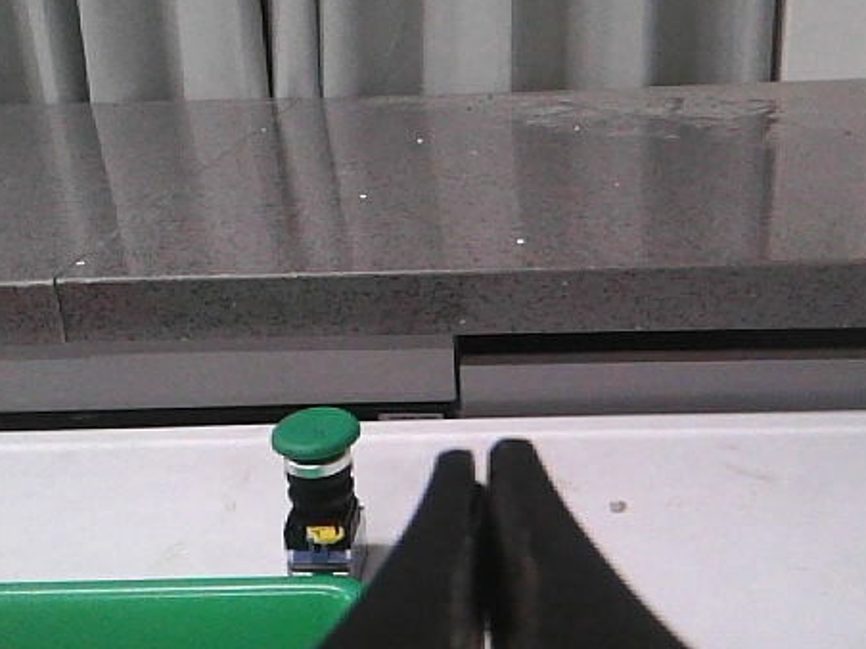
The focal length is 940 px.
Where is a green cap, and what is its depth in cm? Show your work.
Position in the image: (317, 433)
Edges: (272, 443), (358, 424)
Size in pixels = √((358 − 272)² + (443 − 424)²) = 88 px
True size ≈ 3.7 cm
Distance = focal length × true size ÷ size in pixels = 940 × 3.7 ÷ 88 = 39.5 cm
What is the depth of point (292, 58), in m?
1.135
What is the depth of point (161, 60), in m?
1.173
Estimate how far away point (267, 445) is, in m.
0.556
